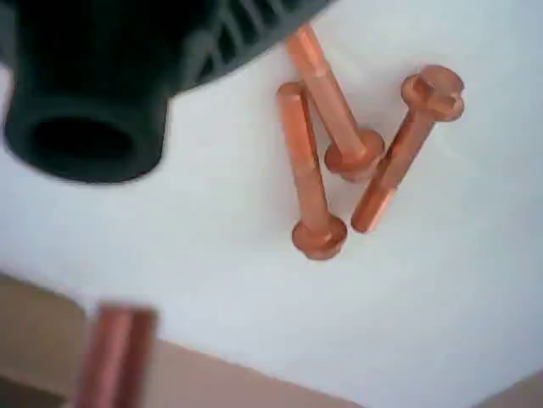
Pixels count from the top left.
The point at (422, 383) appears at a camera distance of 0.21 meters.
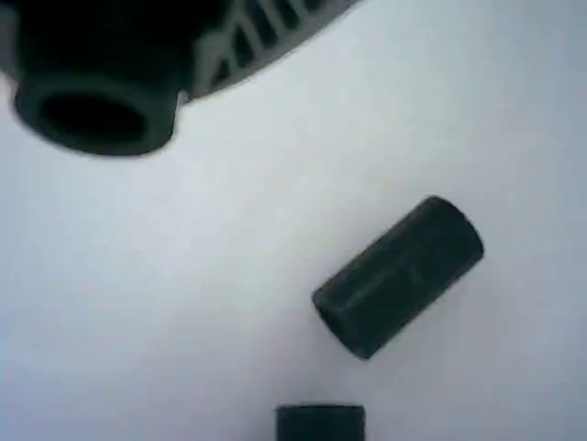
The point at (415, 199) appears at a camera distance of 0.22 meters.
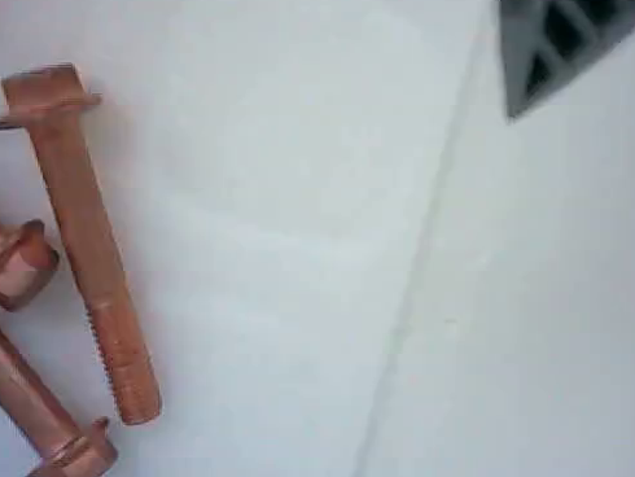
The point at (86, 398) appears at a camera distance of 0.23 meters.
